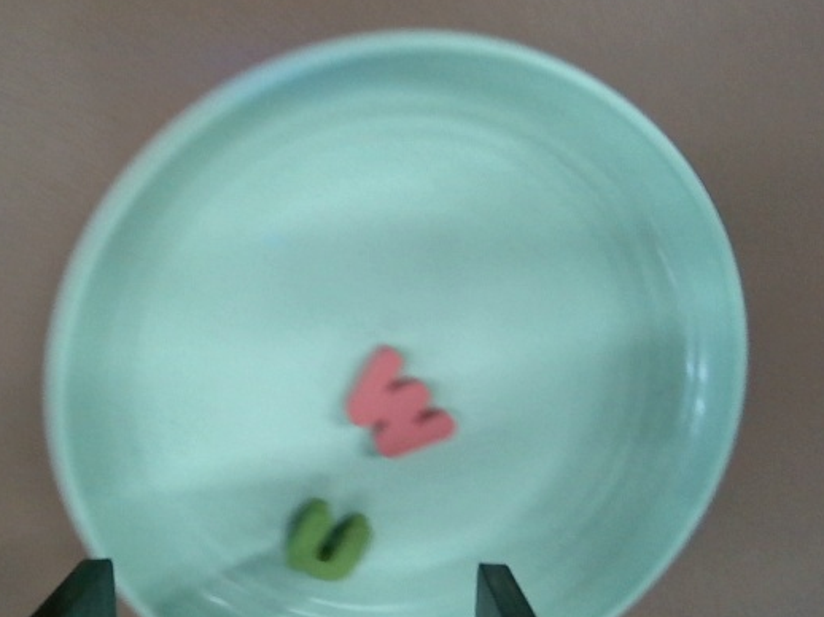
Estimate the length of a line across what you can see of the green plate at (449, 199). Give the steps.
Physical span ~ 19.5 cm
Edges: (75, 523), (713, 209)
Span in the image = sqrt((713 - 75)**2 + (523 - 209)**2) = 711 px
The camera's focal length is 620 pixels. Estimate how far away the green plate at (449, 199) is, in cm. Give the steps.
Depth = focal length * physical span / span in the image = 620 * 19.5 / 711 = 17.0 cm
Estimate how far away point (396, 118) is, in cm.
16.8
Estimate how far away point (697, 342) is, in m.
0.186
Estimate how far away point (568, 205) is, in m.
0.182
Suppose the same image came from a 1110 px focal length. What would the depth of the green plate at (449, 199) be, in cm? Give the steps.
Depth = focal length * physical span / span in the image = 1110 * 19.5 / 711 = 30.4 cm
